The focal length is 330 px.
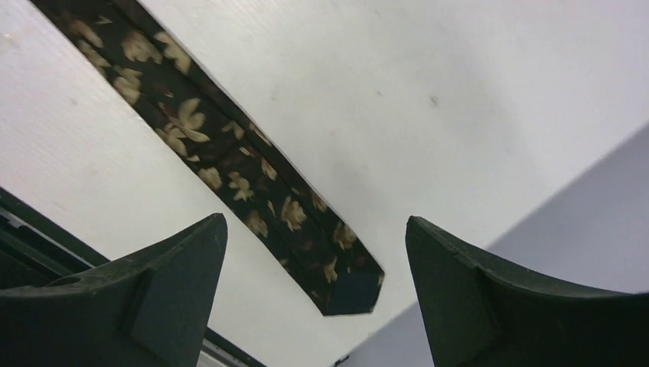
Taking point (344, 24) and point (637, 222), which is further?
point (637, 222)

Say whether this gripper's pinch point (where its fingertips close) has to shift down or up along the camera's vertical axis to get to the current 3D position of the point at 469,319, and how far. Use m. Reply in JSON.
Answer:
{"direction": "down", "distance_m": 0.018}

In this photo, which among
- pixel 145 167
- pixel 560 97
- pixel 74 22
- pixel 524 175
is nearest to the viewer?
pixel 74 22

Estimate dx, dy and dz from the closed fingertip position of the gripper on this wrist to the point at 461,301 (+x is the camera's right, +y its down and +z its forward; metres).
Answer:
(0.042, 0.015, -0.057)

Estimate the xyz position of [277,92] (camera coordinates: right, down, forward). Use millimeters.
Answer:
(-36, -74, 271)

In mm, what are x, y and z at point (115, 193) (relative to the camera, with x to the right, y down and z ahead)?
(-174, 8, 278)

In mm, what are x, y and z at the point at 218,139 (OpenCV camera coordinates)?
(-84, -35, 271)

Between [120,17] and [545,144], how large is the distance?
0.390 m

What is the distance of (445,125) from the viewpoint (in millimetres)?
308

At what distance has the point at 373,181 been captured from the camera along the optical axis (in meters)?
0.315

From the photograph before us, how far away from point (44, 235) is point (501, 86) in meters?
0.428

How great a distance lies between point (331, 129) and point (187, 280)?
0.678 ft

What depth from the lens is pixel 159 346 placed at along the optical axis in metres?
0.088

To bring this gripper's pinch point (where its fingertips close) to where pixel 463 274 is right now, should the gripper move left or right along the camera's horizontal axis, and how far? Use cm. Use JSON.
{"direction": "right", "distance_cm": 4.2}

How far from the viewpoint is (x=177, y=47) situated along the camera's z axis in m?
0.244

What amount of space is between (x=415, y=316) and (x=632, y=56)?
344 millimetres

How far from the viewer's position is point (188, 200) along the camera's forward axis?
292 mm

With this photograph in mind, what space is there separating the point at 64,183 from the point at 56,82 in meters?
0.080

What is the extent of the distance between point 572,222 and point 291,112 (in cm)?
33.3

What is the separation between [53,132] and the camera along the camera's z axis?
0.830 ft

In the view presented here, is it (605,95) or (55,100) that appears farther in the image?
(605,95)

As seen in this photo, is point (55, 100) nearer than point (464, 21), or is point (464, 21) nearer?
point (55, 100)

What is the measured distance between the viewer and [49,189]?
0.268 meters

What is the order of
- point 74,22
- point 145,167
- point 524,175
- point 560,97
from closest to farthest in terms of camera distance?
point 74,22 → point 145,167 → point 560,97 → point 524,175

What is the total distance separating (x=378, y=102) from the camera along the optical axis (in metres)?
0.288

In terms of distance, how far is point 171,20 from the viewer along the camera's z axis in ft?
0.785

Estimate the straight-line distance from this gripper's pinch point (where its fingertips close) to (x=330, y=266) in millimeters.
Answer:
196
